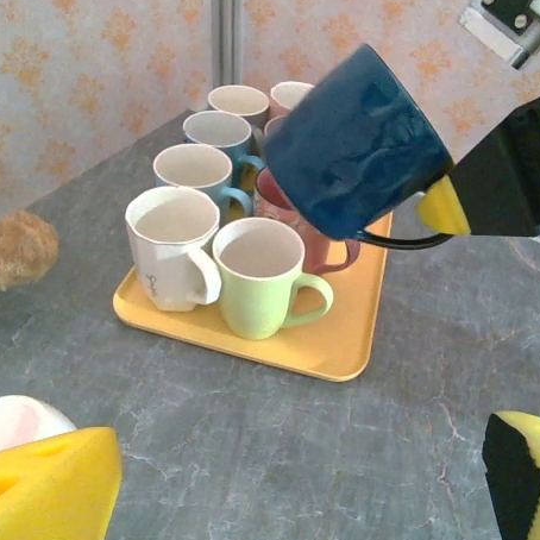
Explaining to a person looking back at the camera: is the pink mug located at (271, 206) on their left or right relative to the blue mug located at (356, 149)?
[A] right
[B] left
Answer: [A] right
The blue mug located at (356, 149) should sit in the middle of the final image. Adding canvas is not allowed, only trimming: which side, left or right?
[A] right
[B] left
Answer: [B] left
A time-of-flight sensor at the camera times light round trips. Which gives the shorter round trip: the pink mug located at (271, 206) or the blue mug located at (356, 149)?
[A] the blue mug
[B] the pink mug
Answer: [A] the blue mug
